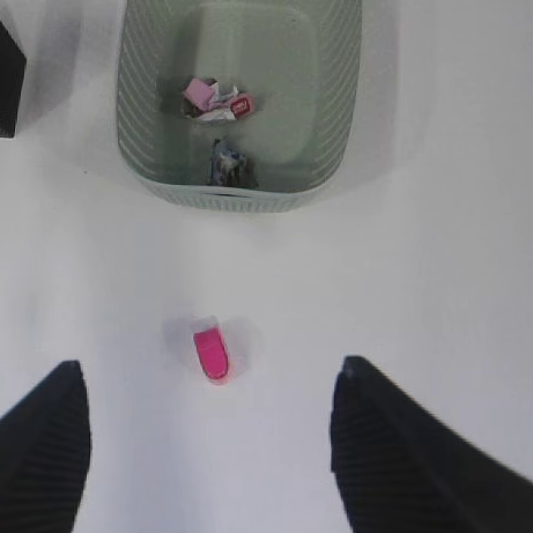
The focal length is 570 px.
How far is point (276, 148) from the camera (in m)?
0.45
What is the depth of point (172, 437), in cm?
41.2
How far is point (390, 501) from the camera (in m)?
0.09
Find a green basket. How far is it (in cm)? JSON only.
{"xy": [290, 52], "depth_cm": 46.5}
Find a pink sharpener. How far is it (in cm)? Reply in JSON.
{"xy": [211, 346], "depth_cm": 39.2}
